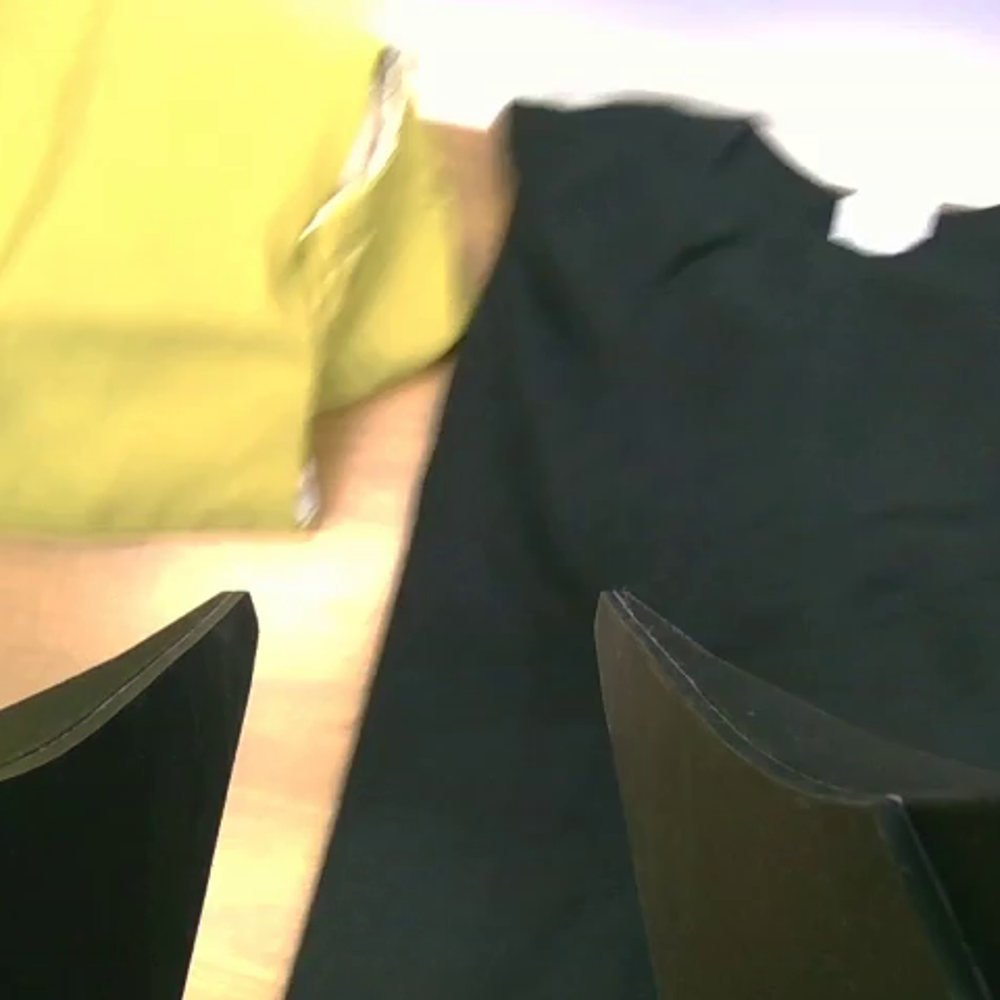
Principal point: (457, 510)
(1) Quick one: the small white label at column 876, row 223 relative to the gripper fingertips, in cm, axes x right, y up, z forward?
Solution: (16.2, 12.5, 15.1)
